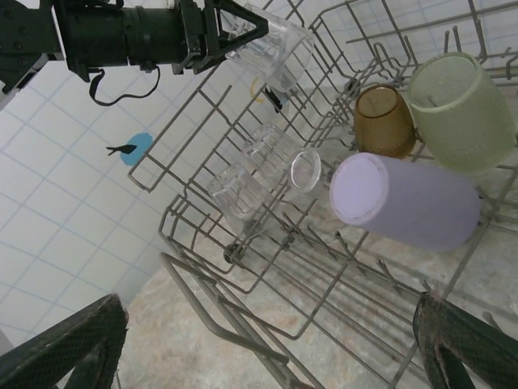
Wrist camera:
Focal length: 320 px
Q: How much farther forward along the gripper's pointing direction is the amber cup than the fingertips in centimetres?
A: roughly 28.1 cm
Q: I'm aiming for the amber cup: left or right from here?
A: right
